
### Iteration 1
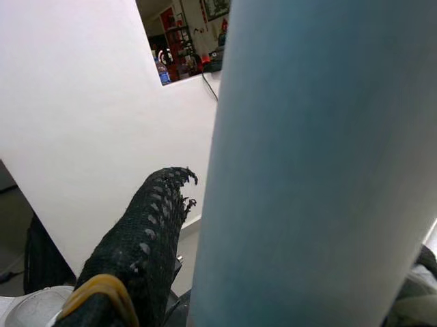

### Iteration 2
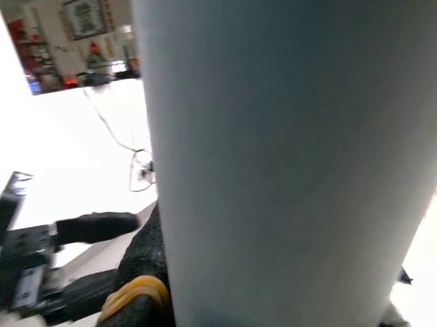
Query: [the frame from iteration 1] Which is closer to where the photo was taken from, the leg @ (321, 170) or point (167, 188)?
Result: The leg @ (321, 170)
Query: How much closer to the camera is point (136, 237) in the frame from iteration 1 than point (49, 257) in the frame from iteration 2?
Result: 12.4 centimetres
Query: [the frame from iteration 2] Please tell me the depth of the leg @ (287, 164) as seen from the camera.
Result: 4.5 centimetres
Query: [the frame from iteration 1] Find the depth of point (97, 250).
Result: 6.5 centimetres
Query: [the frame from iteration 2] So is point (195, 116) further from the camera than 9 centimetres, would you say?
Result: No
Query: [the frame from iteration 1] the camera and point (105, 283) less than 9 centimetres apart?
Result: Yes
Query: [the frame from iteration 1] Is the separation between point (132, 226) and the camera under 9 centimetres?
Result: Yes
